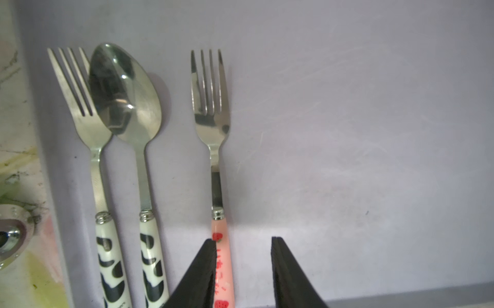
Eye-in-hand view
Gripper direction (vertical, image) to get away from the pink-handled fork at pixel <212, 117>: down.
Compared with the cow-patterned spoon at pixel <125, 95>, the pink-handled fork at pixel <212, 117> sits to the right in the photo.
